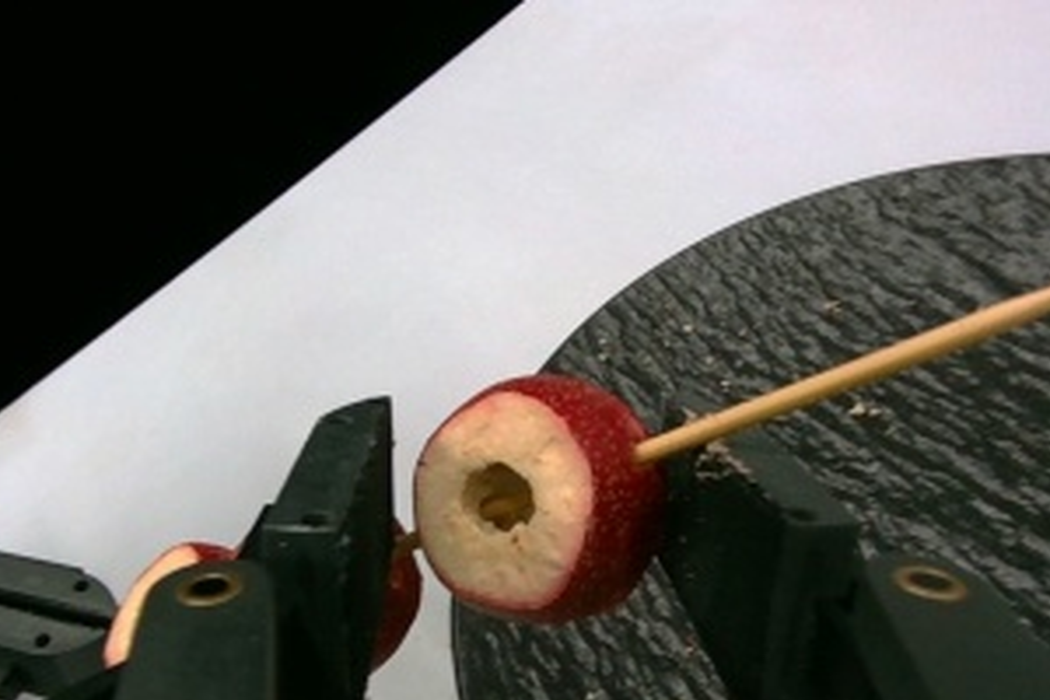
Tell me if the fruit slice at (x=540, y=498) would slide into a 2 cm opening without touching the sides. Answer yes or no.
No
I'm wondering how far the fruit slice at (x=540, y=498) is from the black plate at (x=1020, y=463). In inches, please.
4.9 in
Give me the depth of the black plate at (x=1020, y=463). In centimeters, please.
15.5 cm
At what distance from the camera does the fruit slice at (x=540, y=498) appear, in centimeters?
8.9 cm
